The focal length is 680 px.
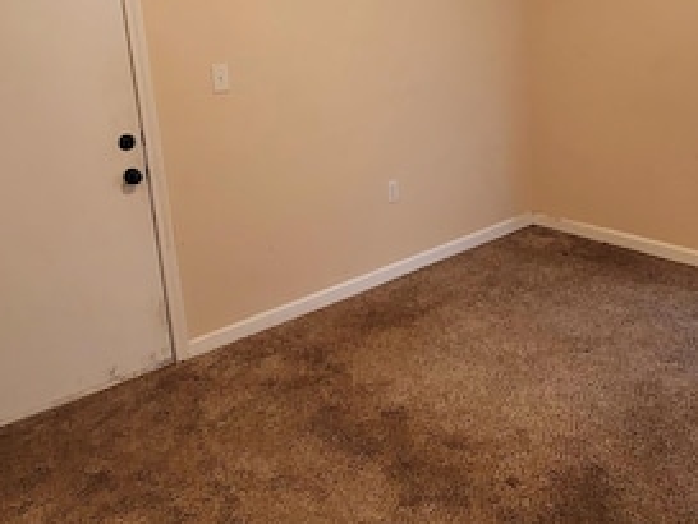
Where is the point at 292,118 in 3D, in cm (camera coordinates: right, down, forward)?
(-25, -68, 311)

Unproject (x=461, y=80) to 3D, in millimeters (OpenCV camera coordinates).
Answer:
(641, -1034, 3687)

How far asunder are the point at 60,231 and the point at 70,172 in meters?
0.23

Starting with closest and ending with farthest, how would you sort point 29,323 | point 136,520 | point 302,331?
point 136,520
point 29,323
point 302,331

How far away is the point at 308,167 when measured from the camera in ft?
10.6

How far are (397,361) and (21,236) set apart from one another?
4.99 feet

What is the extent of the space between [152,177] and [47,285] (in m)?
0.55

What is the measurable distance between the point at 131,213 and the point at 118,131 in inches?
13.2

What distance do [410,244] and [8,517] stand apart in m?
2.20

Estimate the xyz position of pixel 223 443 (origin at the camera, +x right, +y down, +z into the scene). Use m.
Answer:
(-0.42, 0.60, 2.51)

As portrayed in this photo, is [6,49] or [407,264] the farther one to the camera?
[407,264]

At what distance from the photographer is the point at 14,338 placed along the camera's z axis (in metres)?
2.68

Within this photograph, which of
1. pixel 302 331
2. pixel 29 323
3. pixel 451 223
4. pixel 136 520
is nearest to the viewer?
pixel 136 520

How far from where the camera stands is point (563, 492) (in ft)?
6.93

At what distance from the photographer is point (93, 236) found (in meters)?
2.73

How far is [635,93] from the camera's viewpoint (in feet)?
11.3

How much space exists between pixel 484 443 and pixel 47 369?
5.48 ft

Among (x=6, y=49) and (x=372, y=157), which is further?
(x=372, y=157)

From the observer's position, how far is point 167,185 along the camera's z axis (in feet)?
9.35

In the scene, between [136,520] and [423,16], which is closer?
[136,520]

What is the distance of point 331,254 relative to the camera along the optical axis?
345 centimetres

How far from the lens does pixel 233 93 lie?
9.55 ft

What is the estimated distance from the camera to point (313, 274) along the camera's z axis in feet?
11.2
